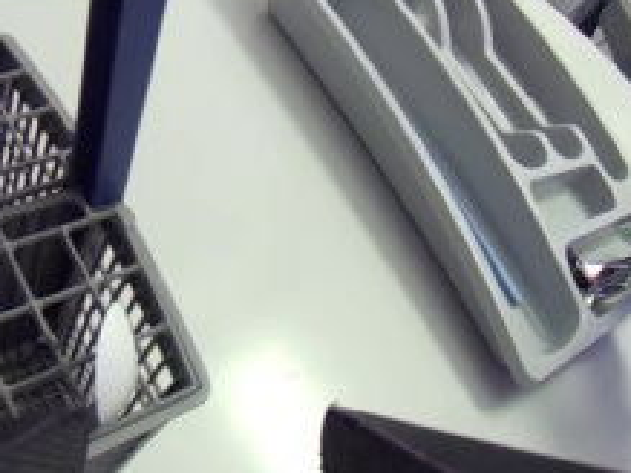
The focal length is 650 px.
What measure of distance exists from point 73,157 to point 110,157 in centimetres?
1.7

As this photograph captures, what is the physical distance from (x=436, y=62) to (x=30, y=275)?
36.9 centimetres

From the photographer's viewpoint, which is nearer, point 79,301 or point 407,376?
point 79,301

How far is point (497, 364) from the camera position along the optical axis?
399 mm

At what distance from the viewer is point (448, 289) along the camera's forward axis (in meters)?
0.41

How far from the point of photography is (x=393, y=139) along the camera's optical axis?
1.371 ft

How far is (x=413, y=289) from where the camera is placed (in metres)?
0.40

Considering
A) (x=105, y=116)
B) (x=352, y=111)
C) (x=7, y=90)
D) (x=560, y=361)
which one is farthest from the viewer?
(x=352, y=111)

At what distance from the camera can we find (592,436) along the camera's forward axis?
0.41m

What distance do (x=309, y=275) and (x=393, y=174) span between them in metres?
0.10

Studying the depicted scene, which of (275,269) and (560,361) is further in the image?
(560,361)

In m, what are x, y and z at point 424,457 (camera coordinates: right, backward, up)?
(0.013, -0.073, -0.025)

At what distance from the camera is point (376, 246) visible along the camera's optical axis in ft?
1.32

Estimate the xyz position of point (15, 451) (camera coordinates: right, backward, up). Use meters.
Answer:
(-0.036, -0.070, -0.026)

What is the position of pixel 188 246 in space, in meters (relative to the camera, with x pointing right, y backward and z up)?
(-0.067, -0.340, -0.005)

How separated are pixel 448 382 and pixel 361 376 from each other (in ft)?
0.20

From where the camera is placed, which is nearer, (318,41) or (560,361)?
(560,361)

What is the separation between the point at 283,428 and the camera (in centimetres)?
30.8

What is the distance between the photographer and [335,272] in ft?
1.24

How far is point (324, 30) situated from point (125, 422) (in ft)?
1.15

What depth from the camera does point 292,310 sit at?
1.144 feet

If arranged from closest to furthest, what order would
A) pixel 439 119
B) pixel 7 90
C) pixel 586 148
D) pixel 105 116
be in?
pixel 105 116 < pixel 7 90 < pixel 439 119 < pixel 586 148

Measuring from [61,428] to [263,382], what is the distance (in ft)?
0.77
